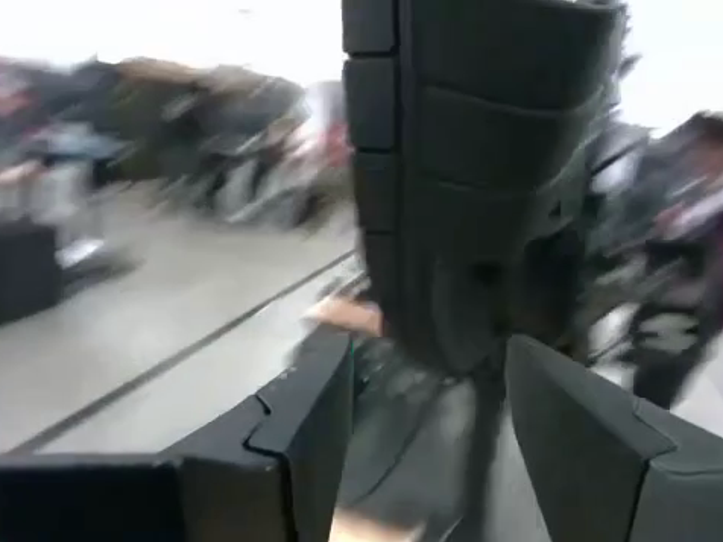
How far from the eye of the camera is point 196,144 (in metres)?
5.311

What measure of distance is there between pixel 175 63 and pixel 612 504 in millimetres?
5167

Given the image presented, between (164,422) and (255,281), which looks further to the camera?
(255,281)

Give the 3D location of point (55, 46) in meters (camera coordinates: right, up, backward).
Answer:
(-2.448, 1.802, -4.087)

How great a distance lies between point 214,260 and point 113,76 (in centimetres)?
170.8

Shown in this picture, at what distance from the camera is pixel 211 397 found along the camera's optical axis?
2613 millimetres

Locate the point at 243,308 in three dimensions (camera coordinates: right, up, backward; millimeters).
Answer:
(-876, -286, -3752)

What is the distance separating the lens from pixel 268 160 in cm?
572.8

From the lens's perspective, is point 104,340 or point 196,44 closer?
point 104,340

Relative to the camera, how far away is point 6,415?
2257mm

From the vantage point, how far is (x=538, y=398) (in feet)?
0.274

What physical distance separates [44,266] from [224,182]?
9.029ft

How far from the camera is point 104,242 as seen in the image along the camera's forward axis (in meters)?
4.431

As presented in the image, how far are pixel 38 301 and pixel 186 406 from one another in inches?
56.02

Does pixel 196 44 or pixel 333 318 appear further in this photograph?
pixel 196 44

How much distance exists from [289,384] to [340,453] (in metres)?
0.019

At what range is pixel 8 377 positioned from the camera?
8.334ft

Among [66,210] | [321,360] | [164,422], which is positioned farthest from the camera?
[66,210]

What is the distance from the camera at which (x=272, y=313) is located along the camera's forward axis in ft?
12.311

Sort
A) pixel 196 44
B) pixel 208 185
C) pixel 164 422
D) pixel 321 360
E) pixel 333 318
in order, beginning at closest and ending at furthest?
pixel 321 360 < pixel 333 318 < pixel 164 422 < pixel 196 44 < pixel 208 185

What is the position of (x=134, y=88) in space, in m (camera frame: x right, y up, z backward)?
(-1.752, 1.410, -3.913)

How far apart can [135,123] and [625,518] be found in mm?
4537

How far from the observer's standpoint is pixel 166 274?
423.0 centimetres
